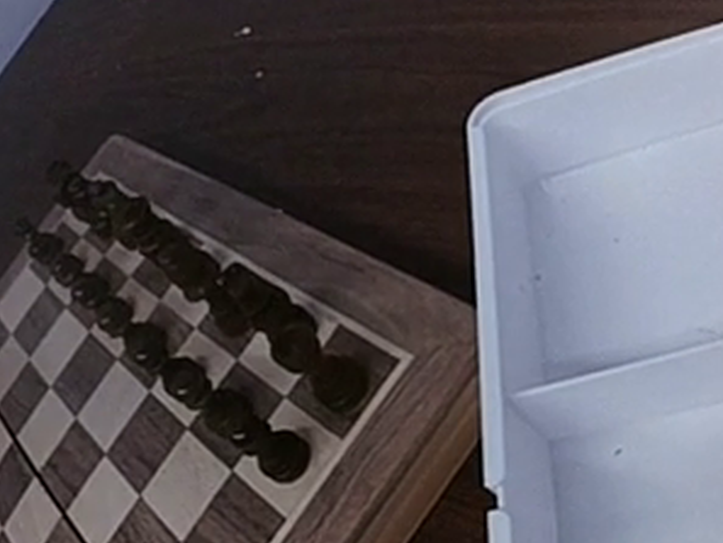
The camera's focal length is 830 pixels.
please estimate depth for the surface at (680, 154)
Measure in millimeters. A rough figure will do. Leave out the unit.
261

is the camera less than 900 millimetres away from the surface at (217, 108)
Yes

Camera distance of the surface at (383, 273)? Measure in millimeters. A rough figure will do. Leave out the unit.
274

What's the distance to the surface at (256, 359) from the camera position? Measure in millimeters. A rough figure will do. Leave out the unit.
283

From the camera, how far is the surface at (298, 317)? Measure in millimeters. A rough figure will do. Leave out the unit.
268

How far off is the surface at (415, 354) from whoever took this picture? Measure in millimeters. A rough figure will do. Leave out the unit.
248

